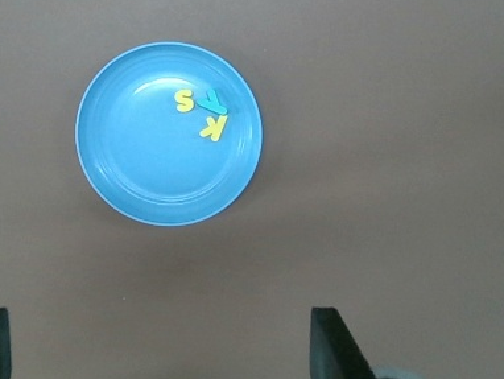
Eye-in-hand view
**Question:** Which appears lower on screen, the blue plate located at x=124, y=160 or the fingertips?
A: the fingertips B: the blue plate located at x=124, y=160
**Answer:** A

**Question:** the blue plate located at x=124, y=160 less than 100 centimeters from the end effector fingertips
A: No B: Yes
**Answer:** B

